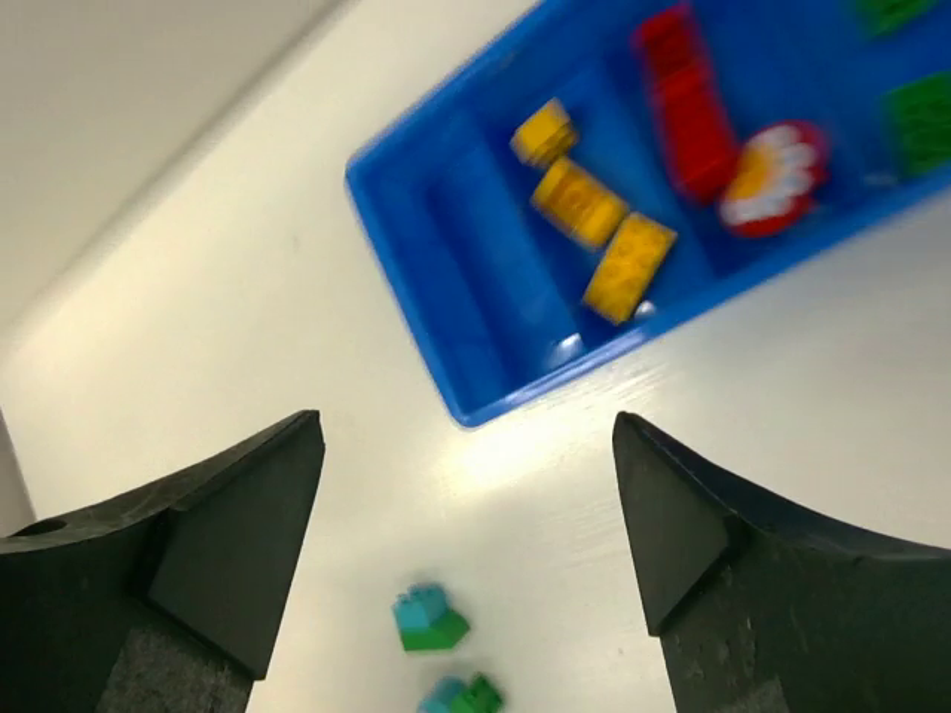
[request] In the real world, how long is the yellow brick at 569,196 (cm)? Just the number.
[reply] 5.9
